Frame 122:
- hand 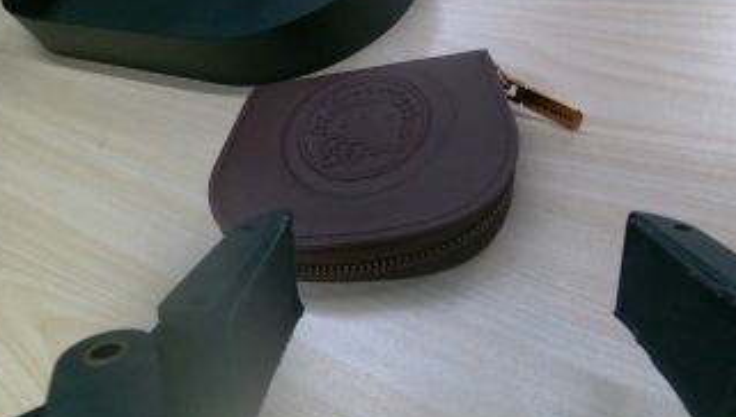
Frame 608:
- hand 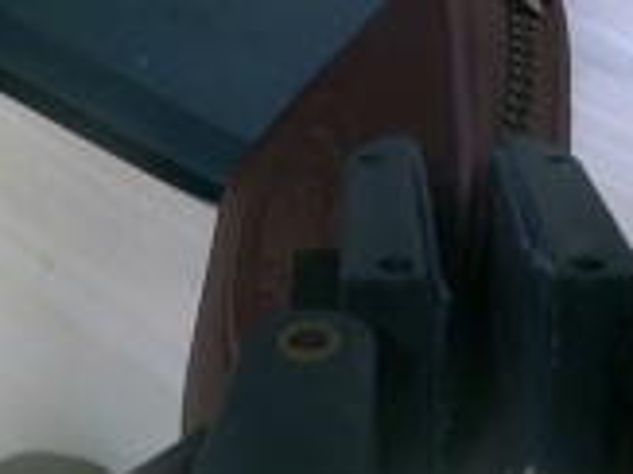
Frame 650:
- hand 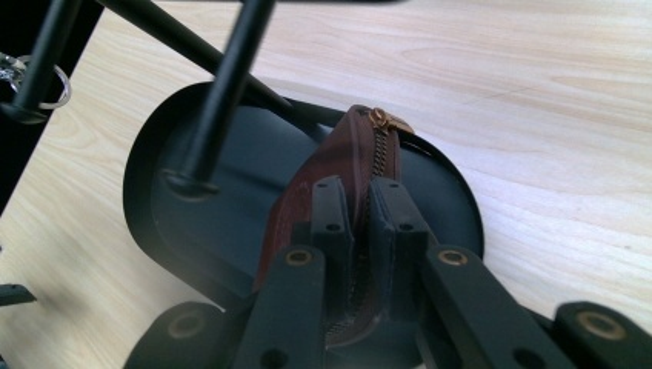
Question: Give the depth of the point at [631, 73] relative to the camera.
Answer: about 18.7 cm

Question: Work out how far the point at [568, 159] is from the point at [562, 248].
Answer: about 5.1 cm

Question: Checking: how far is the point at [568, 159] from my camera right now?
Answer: about 19.0 cm

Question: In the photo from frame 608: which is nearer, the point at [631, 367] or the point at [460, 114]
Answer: the point at [631, 367]

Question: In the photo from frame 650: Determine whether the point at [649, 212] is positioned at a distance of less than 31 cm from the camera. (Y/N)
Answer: Y

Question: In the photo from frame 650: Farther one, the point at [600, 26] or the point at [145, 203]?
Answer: the point at [145, 203]

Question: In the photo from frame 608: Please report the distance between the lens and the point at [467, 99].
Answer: about 12.0 cm

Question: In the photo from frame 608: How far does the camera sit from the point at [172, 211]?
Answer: about 29.0 cm

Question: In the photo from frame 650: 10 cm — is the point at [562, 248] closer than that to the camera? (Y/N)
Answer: N

